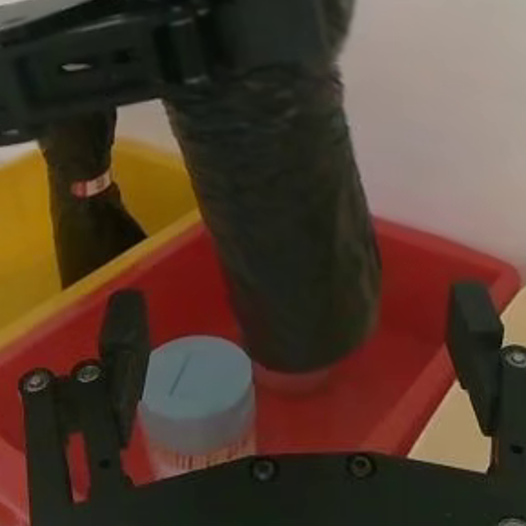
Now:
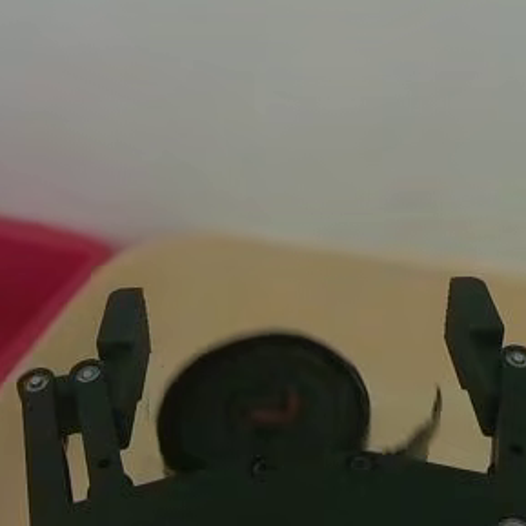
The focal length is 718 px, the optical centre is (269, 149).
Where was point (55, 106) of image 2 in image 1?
[480, 127]
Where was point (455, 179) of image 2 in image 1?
out of view
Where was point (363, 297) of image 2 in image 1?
out of view
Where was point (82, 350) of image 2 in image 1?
hidden
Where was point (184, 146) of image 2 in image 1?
out of view
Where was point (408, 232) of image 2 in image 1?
out of view
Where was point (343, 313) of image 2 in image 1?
out of view
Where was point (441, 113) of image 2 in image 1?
out of view
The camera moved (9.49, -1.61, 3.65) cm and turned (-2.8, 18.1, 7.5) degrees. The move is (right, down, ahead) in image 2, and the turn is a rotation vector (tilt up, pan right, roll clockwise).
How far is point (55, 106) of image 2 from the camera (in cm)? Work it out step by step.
In image 1: (480, 127)
Lens distortion: small
With the camera's turn undone = (480, 127) rotated by (2.8, -18.1, -7.5) degrees = (242, 81)
Disparity in x = 242 - 55 = 187 px
Pixels from centre = 242 - 269 = -27 px
Depth = (focal length * move right - pixels from centre * move ahead) / disparity = (718 * 9.49 - (-27) * 3.65) / 187 = (6813.82 - (-98.55)) / 187 = 6912.37 / 187 = 37.0 cm
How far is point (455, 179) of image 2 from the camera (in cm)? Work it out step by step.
In image 1: out of view, so can't triangulate
Depth by eye: about 32.0 cm
